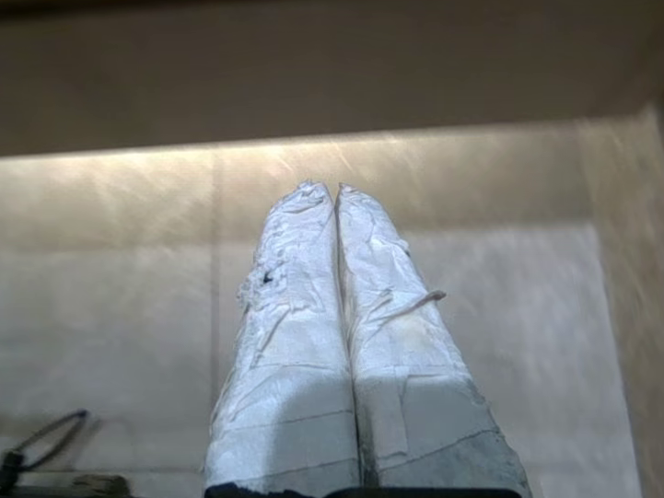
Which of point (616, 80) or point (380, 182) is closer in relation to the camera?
point (616, 80)

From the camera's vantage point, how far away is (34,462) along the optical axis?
0.854m

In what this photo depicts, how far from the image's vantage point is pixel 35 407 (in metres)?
0.875

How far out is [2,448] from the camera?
33.93 inches

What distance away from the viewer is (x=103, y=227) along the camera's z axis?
946mm

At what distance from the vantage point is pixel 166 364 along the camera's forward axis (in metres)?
0.887

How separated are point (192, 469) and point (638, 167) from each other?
72.3 centimetres

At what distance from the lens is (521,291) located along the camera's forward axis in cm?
90.1

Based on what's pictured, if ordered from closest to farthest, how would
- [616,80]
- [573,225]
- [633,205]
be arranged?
[616,80] < [633,205] < [573,225]

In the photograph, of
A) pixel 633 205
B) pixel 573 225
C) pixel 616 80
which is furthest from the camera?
pixel 573 225

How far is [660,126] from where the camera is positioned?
72.2cm

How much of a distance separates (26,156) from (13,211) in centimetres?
26.2

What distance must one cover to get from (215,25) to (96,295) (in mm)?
563

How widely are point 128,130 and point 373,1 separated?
13.61 inches

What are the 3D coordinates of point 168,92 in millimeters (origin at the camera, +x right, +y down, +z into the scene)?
(-172, -165, 612)

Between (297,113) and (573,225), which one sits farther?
(573,225)

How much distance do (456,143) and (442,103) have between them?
0.305 metres

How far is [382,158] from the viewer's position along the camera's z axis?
0.963 metres

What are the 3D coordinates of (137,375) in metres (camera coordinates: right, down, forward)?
(-0.295, 0.191, 0.884)

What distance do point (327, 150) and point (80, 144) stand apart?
1.301 ft

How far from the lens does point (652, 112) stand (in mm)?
732

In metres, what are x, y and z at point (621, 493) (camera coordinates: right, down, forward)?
(0.383, 0.326, 0.829)
